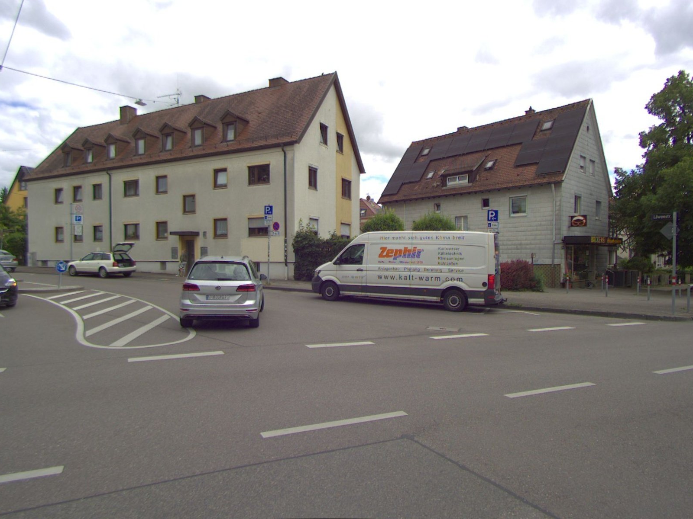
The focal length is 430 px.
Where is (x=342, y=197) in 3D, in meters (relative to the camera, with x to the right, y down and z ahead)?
(-0.29, -3.88, 27.85)

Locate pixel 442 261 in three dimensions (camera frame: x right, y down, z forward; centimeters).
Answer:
(309, 7, 1392)

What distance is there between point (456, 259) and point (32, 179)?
3336 centimetres

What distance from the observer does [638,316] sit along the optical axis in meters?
13.0

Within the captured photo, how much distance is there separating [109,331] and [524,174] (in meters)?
26.2

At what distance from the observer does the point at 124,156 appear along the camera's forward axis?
27.7 metres

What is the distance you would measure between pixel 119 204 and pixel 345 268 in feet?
65.1

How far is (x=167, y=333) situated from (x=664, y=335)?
10636mm

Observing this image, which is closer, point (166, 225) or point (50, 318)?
point (50, 318)

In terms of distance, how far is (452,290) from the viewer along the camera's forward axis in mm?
13795

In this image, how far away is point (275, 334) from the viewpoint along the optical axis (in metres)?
8.61

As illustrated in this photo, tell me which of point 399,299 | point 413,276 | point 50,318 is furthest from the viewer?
point 399,299

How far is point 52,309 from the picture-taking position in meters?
10.8

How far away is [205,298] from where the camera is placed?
862 centimetres

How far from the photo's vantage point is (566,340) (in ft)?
28.5

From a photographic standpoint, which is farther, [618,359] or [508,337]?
[508,337]

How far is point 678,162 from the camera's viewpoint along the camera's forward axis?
23.8 m

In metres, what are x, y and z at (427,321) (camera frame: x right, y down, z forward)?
(2.05, 1.52, 10.83)

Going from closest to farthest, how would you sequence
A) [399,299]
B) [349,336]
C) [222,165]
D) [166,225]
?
[349,336], [399,299], [222,165], [166,225]

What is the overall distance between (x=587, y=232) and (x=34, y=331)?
2691cm

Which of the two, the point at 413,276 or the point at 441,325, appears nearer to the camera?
the point at 441,325

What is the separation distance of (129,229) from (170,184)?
506 cm

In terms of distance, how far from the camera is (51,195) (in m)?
30.9
